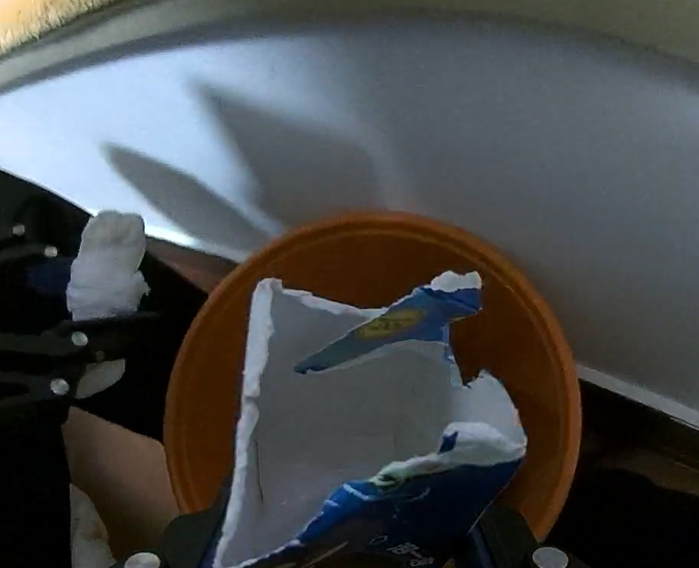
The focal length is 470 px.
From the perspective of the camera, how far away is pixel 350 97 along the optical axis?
20.6 cm

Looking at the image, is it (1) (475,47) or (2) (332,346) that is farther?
(1) (475,47)

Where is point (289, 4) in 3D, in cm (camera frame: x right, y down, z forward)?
(-1.9, -9.1, 13.2)

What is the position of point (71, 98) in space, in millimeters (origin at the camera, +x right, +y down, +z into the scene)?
(-216, -156, 307)

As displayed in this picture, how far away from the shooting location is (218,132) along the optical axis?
0.28 meters

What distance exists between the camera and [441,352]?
0.09 m

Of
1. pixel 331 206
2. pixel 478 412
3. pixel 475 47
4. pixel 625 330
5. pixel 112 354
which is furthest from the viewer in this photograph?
pixel 331 206

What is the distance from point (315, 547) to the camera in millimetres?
71

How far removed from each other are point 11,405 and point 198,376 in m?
0.16

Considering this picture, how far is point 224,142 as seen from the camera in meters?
0.29

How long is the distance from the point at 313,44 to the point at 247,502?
6.94 inches

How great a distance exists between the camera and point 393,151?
22.9 cm

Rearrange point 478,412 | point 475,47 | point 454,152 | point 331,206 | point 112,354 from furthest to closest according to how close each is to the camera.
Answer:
point 331,206, point 454,152, point 112,354, point 475,47, point 478,412

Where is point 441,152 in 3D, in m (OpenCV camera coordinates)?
(0.043, -0.062, 0.214)

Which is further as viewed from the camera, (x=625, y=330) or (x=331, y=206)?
(x=331, y=206)

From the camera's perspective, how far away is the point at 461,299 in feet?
0.31

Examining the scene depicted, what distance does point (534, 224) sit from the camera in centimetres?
22.6

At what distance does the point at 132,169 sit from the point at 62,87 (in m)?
0.12

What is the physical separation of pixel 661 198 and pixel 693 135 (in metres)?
0.04

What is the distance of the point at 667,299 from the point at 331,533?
225 mm

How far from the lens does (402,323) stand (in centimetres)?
8.9

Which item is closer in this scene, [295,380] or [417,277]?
[295,380]
